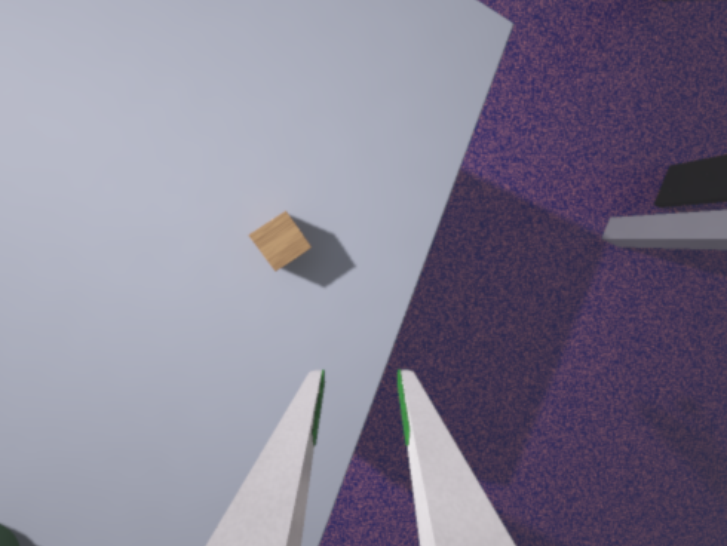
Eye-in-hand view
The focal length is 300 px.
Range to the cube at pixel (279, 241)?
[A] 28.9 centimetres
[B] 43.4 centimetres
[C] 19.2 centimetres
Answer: A
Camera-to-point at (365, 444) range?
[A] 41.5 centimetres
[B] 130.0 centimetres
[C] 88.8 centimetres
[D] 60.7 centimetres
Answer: B
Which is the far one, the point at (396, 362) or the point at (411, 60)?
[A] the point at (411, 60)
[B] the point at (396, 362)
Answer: B
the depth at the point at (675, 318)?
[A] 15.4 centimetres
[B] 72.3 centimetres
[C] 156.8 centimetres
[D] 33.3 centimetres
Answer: C
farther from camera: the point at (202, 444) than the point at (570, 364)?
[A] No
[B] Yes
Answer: A
